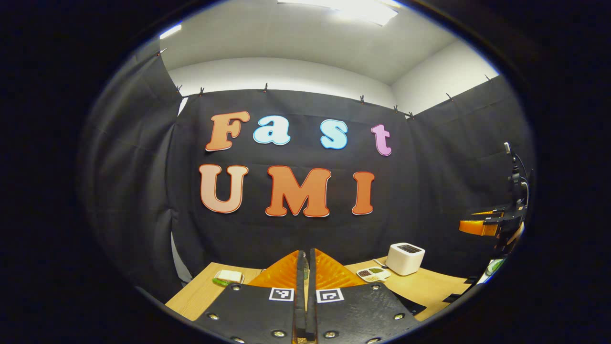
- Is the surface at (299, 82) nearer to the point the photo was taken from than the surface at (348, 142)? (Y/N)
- N
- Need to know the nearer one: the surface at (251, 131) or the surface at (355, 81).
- the surface at (251, 131)
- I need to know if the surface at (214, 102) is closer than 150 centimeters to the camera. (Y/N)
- Y
